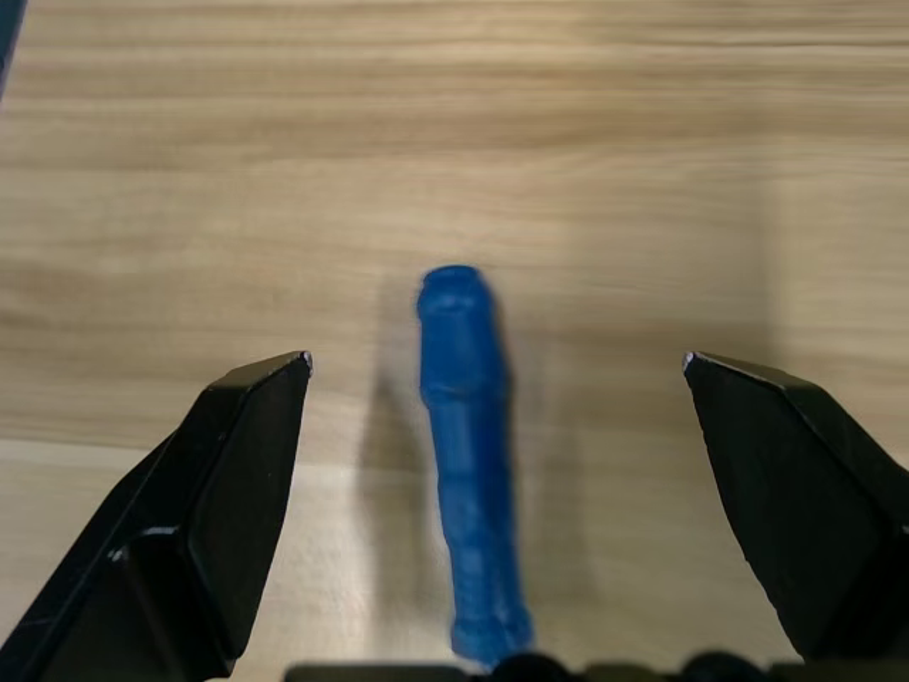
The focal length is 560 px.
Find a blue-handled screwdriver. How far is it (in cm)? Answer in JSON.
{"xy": [469, 485], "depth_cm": 12.8}
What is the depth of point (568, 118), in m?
0.16
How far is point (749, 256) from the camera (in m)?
0.14
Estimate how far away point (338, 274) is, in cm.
15.2
